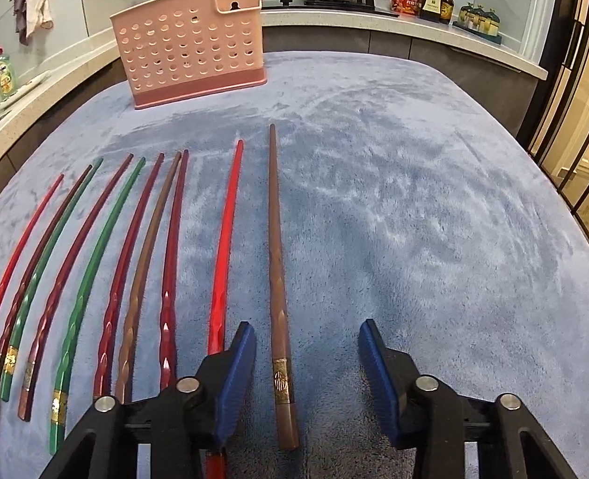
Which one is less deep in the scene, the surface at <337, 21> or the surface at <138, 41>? The surface at <138, 41>.
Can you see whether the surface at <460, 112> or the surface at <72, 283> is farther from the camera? The surface at <460, 112>.
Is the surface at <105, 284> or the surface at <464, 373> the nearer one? The surface at <464, 373>.
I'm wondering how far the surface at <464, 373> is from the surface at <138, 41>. 429 millimetres.
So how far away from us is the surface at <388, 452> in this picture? 90 millimetres.
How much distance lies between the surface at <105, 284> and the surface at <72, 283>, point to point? 33 millimetres.
